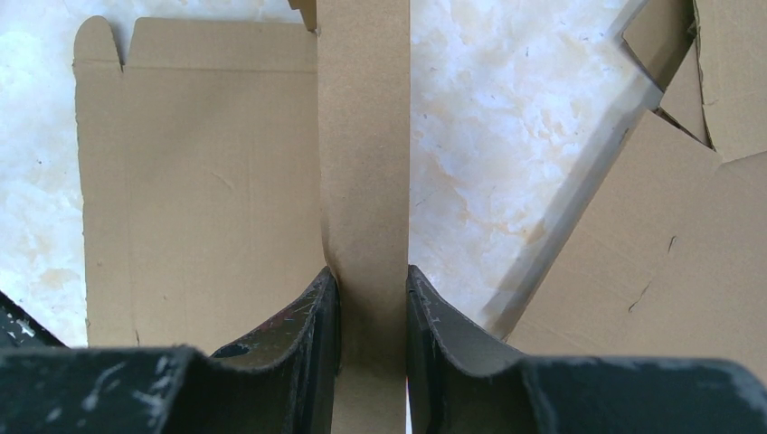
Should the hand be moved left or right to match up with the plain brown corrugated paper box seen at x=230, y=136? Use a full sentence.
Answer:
To center on the plain brown corrugated paper box seen at x=230, y=136, the arm must translate left.
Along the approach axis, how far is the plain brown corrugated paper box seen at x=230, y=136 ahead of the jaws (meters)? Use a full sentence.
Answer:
The forward offset of the plain brown corrugated paper box seen at x=230, y=136 from the gripper's fingertips along the gripper's pointing direction is 0.124 meters.
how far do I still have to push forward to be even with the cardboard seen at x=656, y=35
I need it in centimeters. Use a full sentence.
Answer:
In the pointing direction, the distance still to close between the jaws and the cardboard seen at x=656, y=35 is 18.6 centimeters.
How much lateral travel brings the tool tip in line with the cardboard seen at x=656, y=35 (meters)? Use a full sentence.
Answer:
Measured sideways from the fingers, the position of the cardboard seen at x=656, y=35 is 0.191 meters to the right.
